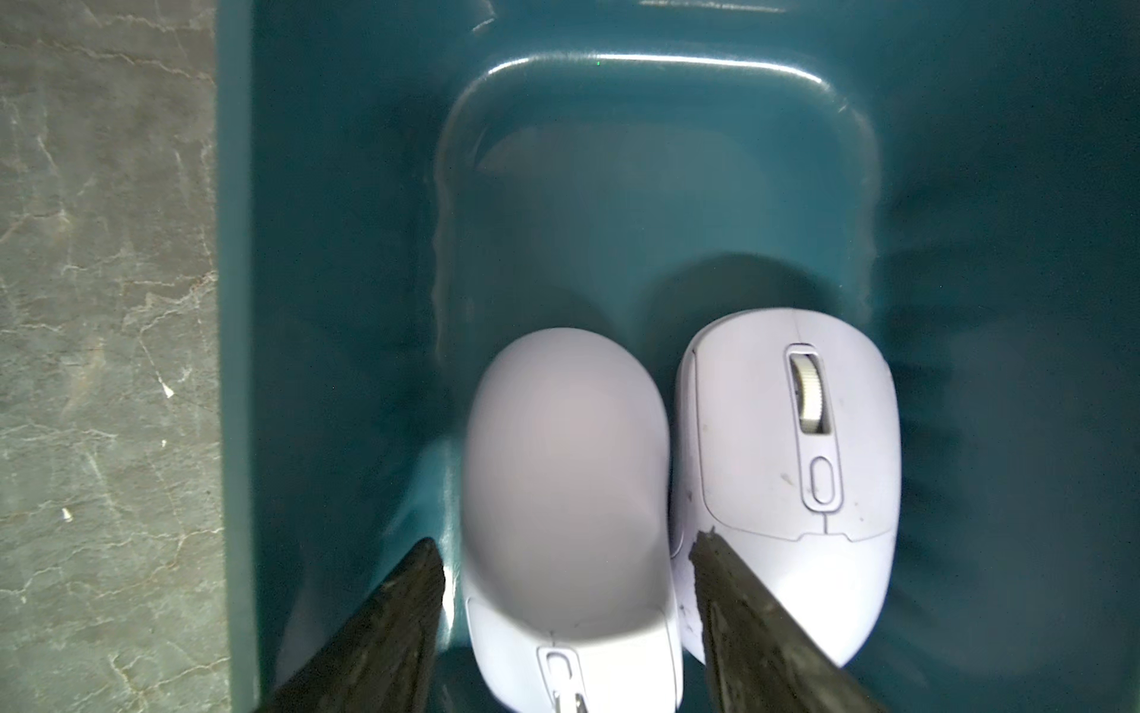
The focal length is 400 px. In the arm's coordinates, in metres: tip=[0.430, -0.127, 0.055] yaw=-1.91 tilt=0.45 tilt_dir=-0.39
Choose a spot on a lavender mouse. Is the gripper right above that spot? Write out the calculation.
Lavender mouse: pixel (565, 469)
Where the gripper would land: (569, 566)
Error right in the picture ≈ -0.001 m
Error up in the picture ≈ 0.022 m
Picture right, in the arm's axes = (cos(yaw), sin(yaw)) = (cos(-1.91), sin(-1.91)) = (-0.333, -0.943)
Picture up, in the arm's axes = (-sin(yaw), cos(yaw)) = (0.943, -0.333)
Move = error right × picture right + error up × picture up = -0.001 × (-0.333, -0.943) + 0.022 × (0.943, -0.333) = (0.021, -0.006) m
Goal = tip + move = (0.430, -0.127) + (0.021, -0.006) = (0.451, -0.133) m
Distance to move = √(0.021² + (-0.006)²) = 0.022 m
Lined up (within 0.02 m)? 0.022 ≥ 0.02, so no
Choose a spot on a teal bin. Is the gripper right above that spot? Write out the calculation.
Teal bin: pixel (346, 248)
Where the gripper would land: (569, 566)
Error right in the picture ≈ -0.049 m
Error up in the picture ≈ 0.071 m
Picture right, in the arm's axes = (cos(yaw), sin(yaw)) = (cos(-1.91), sin(-1.91)) = (-0.333, -0.943)
Picture up, in the arm's axes = (-sin(yaw), cos(yaw)) = (0.943, -0.333)
Move = error right × picture right + error up × picture up = -0.049 × (-0.333, -0.943) + 0.071 × (0.943, -0.333) = (0.083, 0.023) m
Goal = tip + move = (0.430, -0.127) + (0.083, 0.023) = (0.513, -0.104) m
Distance to move = √(0.083² + 0.023²) = 0.086 m
Lined up (within 0.02 m)? 0.086 ≥ 0.02, so no
